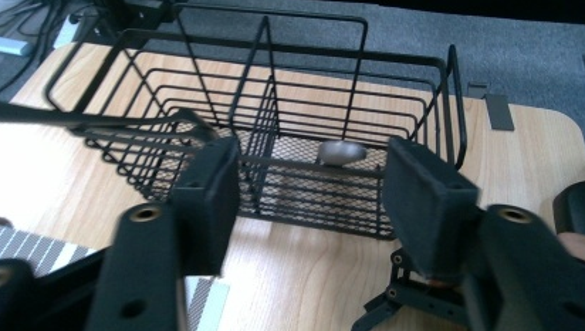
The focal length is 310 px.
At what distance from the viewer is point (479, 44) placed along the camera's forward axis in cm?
130.6

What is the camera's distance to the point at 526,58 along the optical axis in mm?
1260

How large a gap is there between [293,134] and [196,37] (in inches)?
5.25

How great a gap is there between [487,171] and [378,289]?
0.503ft

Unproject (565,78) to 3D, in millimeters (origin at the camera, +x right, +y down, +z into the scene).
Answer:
(1078, -341, 1204)

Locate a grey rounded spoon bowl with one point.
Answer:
[340,151]

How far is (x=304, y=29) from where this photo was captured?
4.533 ft

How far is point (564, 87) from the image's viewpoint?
1185 mm

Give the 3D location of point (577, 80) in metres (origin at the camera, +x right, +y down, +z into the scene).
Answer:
(1.117, -0.334, 1.200)

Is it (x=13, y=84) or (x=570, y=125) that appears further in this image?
(x=13, y=84)

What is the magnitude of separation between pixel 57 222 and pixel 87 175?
0.158 feet

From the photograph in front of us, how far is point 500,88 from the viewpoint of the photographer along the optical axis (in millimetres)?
1193

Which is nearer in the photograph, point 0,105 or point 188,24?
point 0,105

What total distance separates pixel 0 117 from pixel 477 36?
63.49 inches

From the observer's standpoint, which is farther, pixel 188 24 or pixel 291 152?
pixel 188 24

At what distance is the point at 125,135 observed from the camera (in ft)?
0.602

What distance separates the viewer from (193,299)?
0.238 meters

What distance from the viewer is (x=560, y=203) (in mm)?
255
